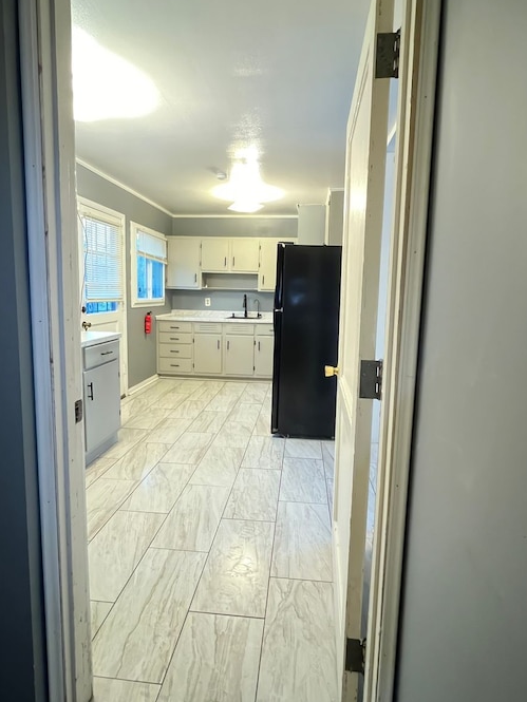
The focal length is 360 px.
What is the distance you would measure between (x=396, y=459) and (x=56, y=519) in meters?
0.90

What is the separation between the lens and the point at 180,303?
5879 mm

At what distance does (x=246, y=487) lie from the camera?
8.15ft

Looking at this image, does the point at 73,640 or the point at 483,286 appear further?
the point at 73,640

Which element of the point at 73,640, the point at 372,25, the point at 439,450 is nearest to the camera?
the point at 439,450

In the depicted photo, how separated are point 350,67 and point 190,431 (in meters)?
3.00

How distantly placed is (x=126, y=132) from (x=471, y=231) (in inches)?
113

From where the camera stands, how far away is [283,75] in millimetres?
1934

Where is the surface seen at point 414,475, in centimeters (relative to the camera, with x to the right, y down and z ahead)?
(35, 28, 84)

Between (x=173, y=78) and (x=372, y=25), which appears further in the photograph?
(x=173, y=78)

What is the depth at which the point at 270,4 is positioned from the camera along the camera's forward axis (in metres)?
1.43

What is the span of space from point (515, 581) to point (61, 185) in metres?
1.17

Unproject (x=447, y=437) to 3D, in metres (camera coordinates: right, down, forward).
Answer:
(0.34, 0.16, 0.67)

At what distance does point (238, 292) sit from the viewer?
5776 millimetres

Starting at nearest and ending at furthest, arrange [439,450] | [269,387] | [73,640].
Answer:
1. [439,450]
2. [73,640]
3. [269,387]

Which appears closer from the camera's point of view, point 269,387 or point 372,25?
point 372,25

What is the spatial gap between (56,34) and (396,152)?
0.87 m

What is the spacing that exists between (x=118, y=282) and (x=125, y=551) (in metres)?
3.03

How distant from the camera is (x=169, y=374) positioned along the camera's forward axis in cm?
539

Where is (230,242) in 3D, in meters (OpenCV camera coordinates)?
(-0.49, -1.67, 5.43)

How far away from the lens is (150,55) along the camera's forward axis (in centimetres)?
177

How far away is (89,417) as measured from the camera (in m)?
2.64

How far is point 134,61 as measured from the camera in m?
1.83
